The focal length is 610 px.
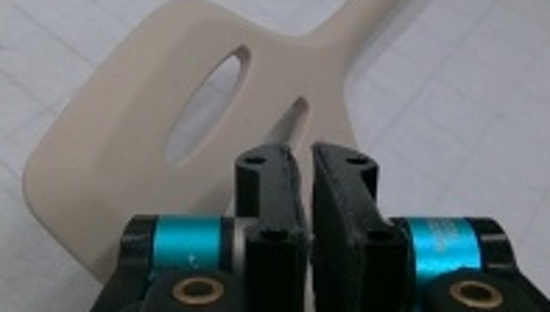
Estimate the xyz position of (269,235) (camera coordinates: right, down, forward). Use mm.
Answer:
(-1, 10, 79)

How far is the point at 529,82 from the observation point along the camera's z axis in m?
0.214

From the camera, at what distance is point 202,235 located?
3.27 inches

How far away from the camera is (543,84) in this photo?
21.5 cm

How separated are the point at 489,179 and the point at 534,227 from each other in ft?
0.059

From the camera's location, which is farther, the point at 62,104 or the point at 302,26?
the point at 302,26

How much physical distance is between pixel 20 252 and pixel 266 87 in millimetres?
77

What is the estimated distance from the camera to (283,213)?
8.5 cm

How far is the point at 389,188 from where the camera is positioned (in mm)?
171

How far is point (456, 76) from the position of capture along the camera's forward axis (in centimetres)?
20.6

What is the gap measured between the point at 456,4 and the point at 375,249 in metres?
0.178

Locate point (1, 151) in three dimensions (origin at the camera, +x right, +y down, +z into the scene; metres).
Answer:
(-0.069, -0.001, 0.148)

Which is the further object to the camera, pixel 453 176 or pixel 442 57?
pixel 442 57

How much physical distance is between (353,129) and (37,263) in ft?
0.312

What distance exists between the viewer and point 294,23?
20.3 cm

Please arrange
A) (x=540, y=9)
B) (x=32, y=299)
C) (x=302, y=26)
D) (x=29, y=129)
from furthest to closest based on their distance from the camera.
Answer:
(x=540, y=9)
(x=302, y=26)
(x=29, y=129)
(x=32, y=299)

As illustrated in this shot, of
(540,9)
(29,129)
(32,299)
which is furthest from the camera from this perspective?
(540,9)

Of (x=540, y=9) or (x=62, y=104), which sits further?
(x=540, y=9)

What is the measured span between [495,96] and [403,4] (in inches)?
1.90

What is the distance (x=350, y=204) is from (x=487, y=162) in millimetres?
112

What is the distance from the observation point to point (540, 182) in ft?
0.610

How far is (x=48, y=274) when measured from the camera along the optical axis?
12.9cm

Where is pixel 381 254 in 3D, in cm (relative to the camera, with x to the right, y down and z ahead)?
(1.3, 1.3, 7.7)
